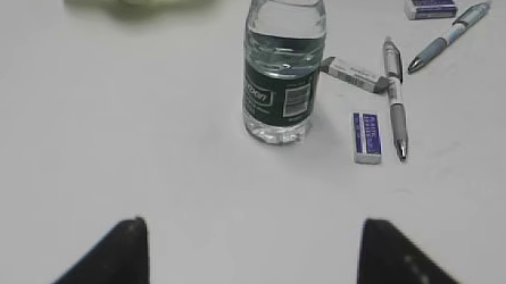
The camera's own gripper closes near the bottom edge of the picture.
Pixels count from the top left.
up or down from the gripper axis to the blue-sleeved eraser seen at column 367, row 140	down
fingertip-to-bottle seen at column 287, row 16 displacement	right by 1 inch; up by 0 inches; forward by 10 inches
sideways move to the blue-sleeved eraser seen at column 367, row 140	right by 4 inches
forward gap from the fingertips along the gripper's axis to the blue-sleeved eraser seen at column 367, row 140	12 inches
